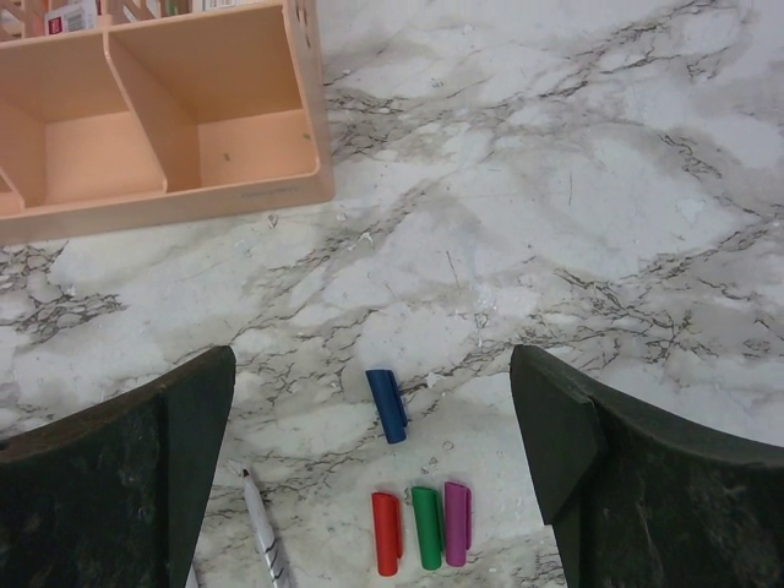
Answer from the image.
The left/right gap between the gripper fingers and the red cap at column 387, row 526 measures 0.3 centimeters to the right.
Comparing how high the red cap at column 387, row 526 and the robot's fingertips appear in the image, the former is lower.
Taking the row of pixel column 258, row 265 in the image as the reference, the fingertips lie below it.
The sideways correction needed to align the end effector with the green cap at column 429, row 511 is 2.5 centimeters to the right.
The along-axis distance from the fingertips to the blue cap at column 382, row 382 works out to 5.1 centimeters.
